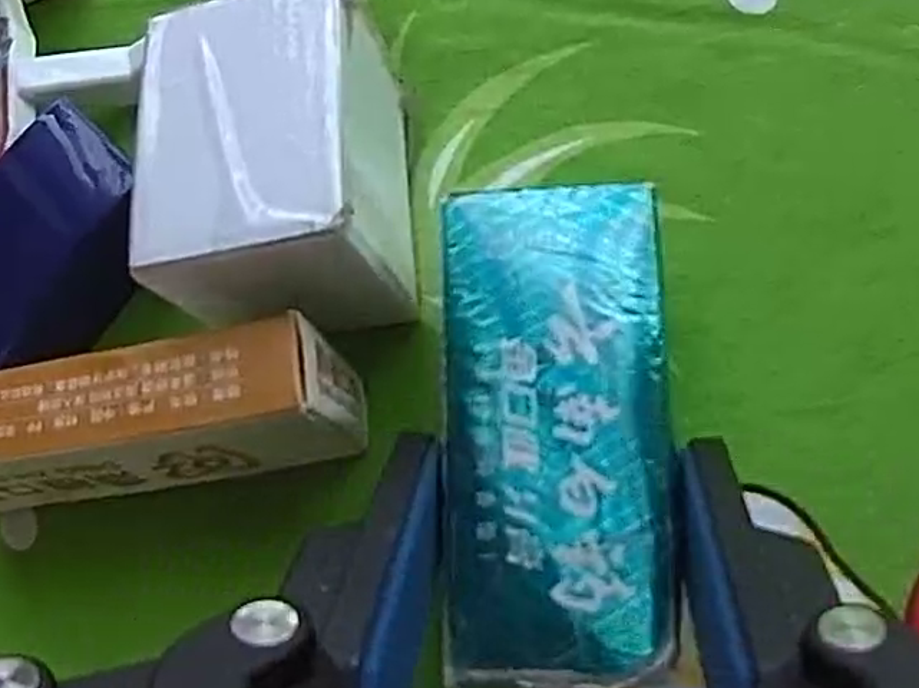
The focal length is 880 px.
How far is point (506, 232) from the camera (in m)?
0.124
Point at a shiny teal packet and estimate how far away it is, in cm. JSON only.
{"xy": [562, 588], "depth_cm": 10.3}
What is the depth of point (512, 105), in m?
0.162
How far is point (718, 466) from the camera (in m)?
0.111
